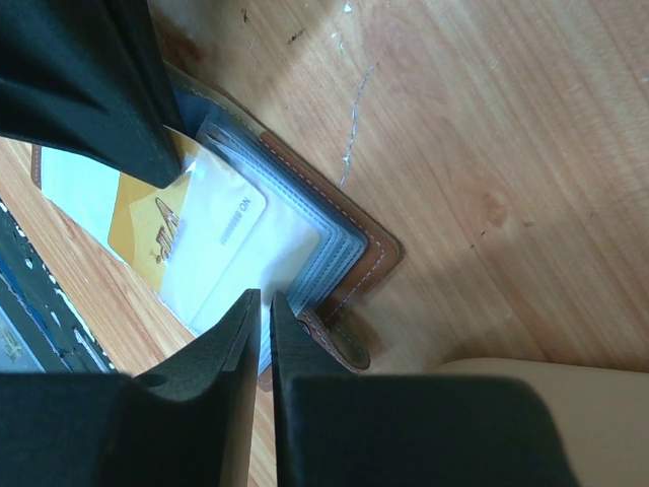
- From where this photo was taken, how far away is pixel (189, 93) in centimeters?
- 14.0 cm
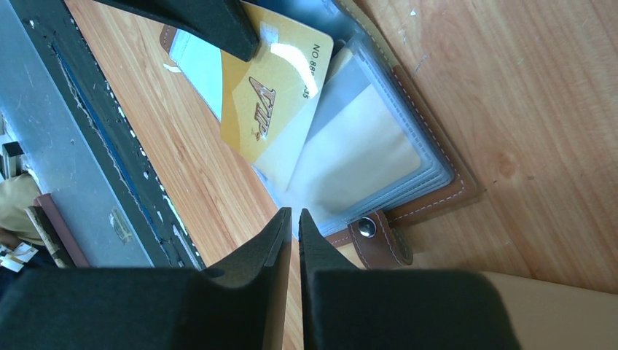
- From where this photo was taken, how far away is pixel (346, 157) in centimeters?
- 13.2 cm
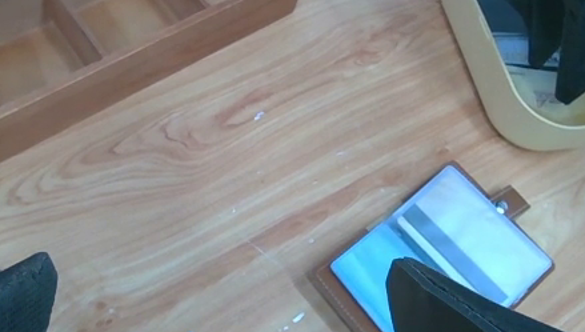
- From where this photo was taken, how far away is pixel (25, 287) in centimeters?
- 12.0 cm
